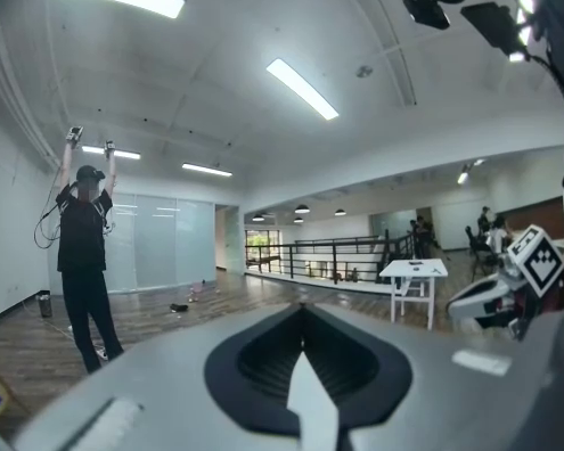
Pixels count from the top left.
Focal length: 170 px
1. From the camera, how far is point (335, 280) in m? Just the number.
3.39
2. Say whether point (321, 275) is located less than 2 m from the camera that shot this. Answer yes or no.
No.
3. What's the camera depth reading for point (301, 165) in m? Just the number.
3.88
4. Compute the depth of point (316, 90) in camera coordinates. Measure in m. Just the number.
1.62
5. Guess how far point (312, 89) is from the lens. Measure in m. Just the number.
1.59
